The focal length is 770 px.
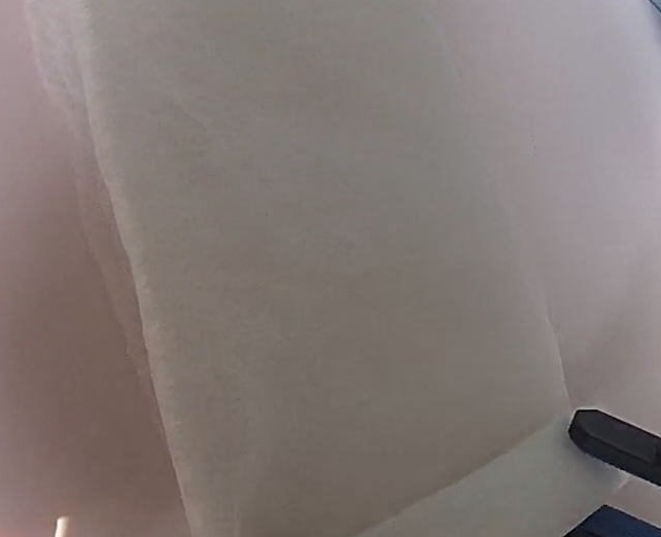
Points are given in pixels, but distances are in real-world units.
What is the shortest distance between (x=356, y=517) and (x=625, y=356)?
17.5cm

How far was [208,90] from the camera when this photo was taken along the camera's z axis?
0.186 metres

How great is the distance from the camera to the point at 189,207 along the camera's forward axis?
6.73 inches

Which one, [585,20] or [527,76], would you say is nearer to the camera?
[527,76]

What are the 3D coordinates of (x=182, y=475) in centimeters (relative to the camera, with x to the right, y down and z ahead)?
(-3.0, 4.1, 14.8)

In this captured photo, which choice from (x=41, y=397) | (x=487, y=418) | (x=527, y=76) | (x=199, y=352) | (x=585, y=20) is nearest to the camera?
(x=41, y=397)

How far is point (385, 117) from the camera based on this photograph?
0.765ft

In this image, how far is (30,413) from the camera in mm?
131

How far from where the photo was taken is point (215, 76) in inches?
7.44

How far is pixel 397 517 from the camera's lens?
0.598 ft

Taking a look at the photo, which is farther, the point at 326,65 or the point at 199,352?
the point at 326,65

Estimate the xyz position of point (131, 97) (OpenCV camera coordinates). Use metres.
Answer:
(-0.044, -0.040, 0.169)

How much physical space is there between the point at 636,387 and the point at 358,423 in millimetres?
170

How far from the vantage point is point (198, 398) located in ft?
0.512

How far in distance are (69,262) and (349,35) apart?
127 millimetres

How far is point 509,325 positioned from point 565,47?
0.614 ft

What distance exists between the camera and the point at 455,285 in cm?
22.7

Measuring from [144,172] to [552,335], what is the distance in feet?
0.505

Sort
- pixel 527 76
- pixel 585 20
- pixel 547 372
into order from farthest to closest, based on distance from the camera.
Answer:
pixel 585 20
pixel 527 76
pixel 547 372

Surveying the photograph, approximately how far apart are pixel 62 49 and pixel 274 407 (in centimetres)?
9.4

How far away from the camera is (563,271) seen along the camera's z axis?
283mm

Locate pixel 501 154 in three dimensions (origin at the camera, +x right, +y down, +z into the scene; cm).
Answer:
(6.2, -4.3, 27.6)
